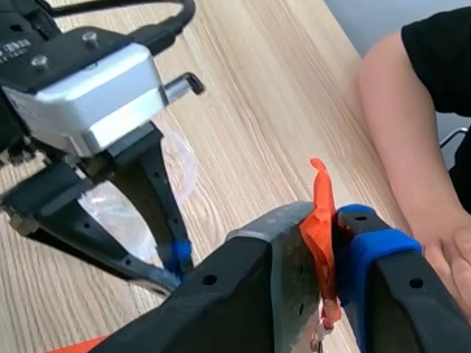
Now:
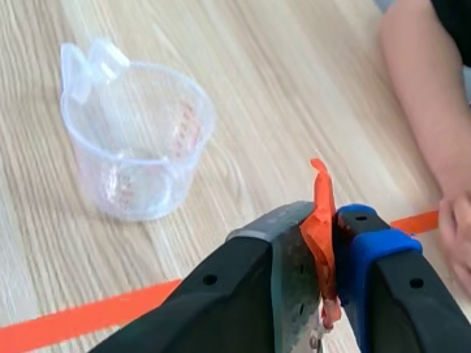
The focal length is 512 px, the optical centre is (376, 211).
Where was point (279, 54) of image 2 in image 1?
[259, 97]
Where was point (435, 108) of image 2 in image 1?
[407, 155]
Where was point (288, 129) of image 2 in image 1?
[266, 173]
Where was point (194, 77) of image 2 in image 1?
[176, 120]
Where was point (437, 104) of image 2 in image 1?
[410, 151]
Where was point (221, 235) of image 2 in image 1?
hidden
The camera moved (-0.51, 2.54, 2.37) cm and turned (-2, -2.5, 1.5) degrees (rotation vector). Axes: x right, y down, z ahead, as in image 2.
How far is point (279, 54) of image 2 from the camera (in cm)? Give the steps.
In image 1: (259, 97)
Lens distortion: small
With the camera's turn undone = (259, 97) rotated by (2, 2.5, -1.5) degrees = (278, 82)
Parallax in y = 82 - 54 = 28 px
Pixels from centre = 82 - 211 = -129 px
Depth = (focal length * move down - pixels from centre * move ahead) / parallax = (512 * 2.54 - (-129) * 2.37) / 28 = (1300.48 - (-305.73)) / 28 = 1606.21 / 28 = 57.4 cm
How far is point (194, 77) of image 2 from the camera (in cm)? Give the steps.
In image 1: (176, 120)
Lens distortion: small
With the camera's turn undone = (176, 120) rotated by (2, 2.5, -1.5) degrees = (198, 108)
Parallax in y = 108 - 77 = 31 px
Pixels from centre = 108 - 211 = -103 px
Depth = (focal length * move down - pixels from centre * move ahead) / parallax = (512 * 2.54 - (-103) * 2.37) / 31 = (1300.48 - (-244.11)) / 31 = 1544.59 / 31 = 49.8 cm
